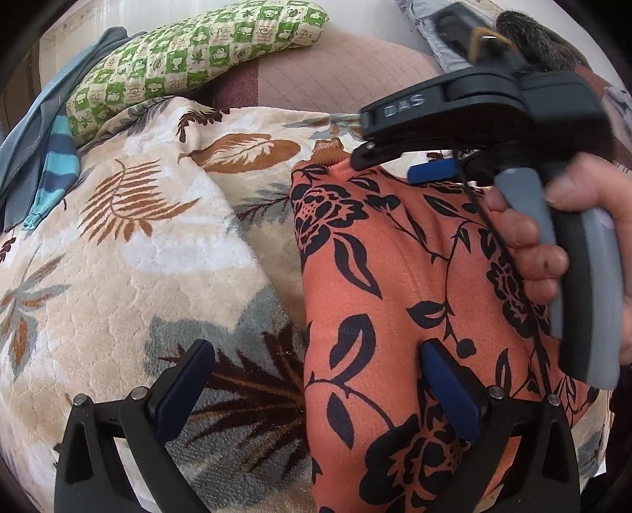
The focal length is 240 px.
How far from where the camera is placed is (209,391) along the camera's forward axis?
0.113 m

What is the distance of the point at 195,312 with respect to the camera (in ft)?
0.456

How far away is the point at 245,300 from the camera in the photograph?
0.140 metres

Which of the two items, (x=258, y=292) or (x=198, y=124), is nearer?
(x=258, y=292)

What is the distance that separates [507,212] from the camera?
98 millimetres

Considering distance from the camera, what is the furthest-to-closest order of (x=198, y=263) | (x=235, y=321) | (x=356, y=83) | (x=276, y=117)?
(x=356, y=83)
(x=276, y=117)
(x=198, y=263)
(x=235, y=321)

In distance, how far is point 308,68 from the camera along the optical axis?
0.338 meters

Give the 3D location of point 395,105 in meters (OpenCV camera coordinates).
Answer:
(0.039, -0.080, 0.092)

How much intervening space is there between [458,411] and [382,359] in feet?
0.119

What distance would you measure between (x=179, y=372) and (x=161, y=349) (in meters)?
0.063

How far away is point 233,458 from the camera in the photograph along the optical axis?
0.300ft

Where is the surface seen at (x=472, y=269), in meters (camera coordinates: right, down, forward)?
(0.095, -0.001, 0.124)

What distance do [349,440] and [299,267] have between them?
4.75 inches

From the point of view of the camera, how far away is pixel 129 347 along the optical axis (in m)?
0.117

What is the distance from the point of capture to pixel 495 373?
0.300 ft

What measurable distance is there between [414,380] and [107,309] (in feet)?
0.641

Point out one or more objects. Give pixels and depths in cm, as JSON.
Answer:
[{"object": "leaf-print fleece blanket", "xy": [130, 253], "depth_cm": 15.8}]

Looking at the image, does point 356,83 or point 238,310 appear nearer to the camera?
point 238,310
